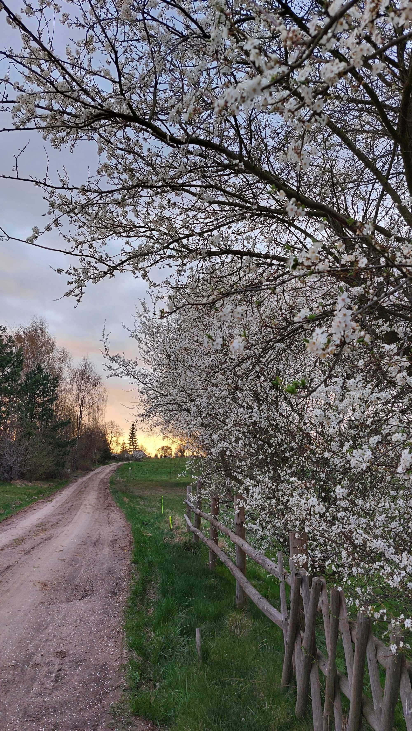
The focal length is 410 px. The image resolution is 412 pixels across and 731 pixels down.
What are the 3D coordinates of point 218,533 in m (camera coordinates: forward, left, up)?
(9.16, -0.29, -3.76)

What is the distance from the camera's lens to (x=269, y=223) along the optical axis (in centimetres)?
455

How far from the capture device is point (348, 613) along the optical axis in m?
3.36

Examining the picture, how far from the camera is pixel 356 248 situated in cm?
352

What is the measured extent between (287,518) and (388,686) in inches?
82.1

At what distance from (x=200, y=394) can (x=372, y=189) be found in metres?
4.53

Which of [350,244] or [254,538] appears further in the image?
[254,538]

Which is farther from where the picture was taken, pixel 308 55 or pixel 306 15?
pixel 306 15

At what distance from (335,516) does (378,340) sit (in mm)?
1793

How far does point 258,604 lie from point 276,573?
0.69 meters

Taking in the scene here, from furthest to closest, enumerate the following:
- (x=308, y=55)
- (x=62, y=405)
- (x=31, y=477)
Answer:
(x=62, y=405) → (x=31, y=477) → (x=308, y=55)

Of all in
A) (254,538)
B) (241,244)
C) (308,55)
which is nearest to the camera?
(308,55)

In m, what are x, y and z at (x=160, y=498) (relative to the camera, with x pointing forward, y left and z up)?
(19.53, 2.16, -6.35)

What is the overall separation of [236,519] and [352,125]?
5536 millimetres

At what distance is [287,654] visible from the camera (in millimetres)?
3754

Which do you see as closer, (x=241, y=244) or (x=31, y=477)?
(x=241, y=244)

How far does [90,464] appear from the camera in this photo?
138ft

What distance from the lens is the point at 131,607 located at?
19.6 feet

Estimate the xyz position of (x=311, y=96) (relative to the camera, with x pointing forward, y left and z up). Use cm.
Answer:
(182, -47, 120)

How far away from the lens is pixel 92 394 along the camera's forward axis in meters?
40.5

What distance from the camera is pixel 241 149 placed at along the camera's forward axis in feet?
11.3

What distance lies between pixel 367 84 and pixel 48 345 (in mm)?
32916

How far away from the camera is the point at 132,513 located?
47.0 feet
